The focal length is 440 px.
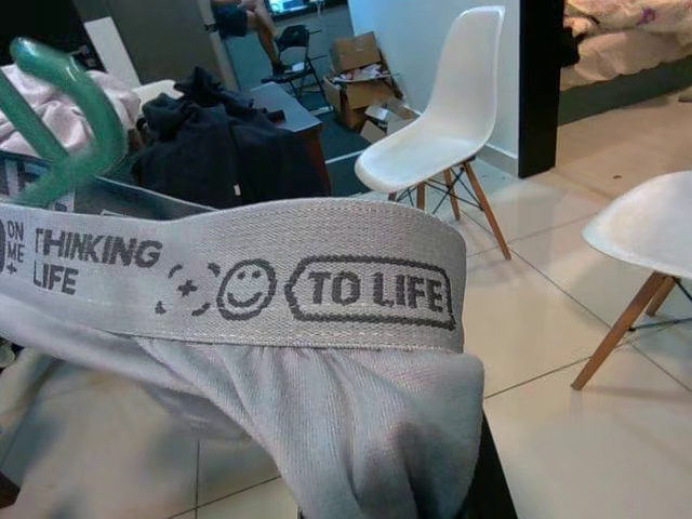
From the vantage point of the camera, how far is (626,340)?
1.011m

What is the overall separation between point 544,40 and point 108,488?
1.802 meters

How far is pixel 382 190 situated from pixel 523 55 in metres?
0.757

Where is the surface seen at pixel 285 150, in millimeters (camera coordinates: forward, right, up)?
(803, -111, 192)

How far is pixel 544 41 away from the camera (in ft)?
4.751

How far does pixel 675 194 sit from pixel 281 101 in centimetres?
85.2

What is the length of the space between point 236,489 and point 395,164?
909 millimetres

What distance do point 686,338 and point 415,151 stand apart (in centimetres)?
80.4

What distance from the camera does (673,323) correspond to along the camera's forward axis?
3.293 ft

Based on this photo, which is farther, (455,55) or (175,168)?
(455,55)

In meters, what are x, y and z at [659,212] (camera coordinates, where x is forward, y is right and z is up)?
(0.810, 0.583, 0.079)

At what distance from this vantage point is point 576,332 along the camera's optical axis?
106.1 cm

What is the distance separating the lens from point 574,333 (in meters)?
1.063

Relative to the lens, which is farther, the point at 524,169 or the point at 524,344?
the point at 524,169

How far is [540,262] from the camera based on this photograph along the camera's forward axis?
4.240ft

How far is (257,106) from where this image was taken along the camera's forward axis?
1034 mm

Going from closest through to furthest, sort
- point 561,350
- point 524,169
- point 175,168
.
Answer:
point 175,168
point 561,350
point 524,169

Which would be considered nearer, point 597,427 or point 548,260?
point 597,427

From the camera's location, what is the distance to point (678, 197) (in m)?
0.830

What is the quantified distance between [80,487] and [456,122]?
1351 millimetres

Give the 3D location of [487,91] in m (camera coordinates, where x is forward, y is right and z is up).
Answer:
(1.139, 0.369, 0.428)

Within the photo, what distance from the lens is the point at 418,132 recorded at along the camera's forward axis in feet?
4.404

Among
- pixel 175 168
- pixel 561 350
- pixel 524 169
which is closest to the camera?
pixel 175 168
